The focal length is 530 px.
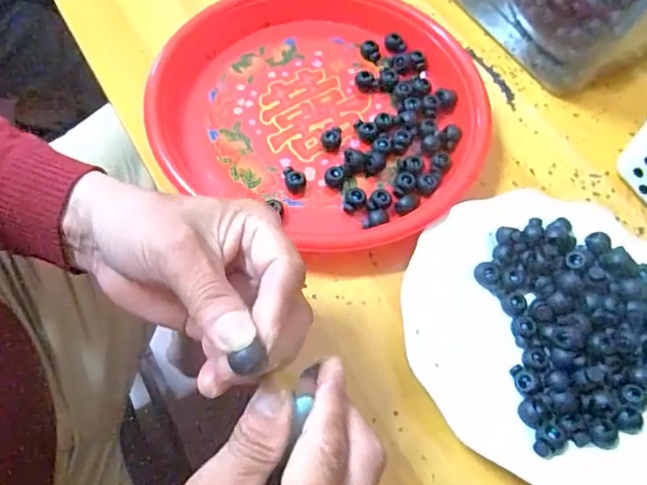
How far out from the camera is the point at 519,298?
1.178 feet

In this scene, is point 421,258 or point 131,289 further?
point 421,258

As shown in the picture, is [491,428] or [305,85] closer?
[491,428]

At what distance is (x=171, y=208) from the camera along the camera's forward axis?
253 millimetres

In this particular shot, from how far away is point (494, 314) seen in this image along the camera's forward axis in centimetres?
36.0

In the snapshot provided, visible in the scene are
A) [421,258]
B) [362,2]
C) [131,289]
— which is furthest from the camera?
[362,2]

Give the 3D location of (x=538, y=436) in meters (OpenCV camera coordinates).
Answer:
(0.120, 0.108, 0.317)

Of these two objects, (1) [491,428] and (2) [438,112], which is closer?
(1) [491,428]

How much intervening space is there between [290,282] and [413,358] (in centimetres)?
12.3

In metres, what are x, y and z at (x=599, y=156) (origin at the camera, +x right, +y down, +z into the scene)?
(0.214, -0.068, 0.437)

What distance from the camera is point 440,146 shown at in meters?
0.410

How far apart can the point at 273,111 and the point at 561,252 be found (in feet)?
0.756

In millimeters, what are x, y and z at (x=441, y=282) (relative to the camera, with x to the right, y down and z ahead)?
(76, 25, 359)

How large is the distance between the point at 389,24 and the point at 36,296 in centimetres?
36.1

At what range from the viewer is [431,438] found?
1.085 feet

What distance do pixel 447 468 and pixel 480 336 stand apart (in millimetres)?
82

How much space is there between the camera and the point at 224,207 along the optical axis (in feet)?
0.860

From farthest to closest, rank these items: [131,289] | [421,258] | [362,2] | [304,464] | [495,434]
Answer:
[362,2], [421,258], [495,434], [131,289], [304,464]

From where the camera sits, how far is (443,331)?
1.130 feet

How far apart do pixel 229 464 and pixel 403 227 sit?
194 millimetres

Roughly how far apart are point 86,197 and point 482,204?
10.16 inches

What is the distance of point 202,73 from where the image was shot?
1.427 ft

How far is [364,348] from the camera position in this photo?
1.154 feet
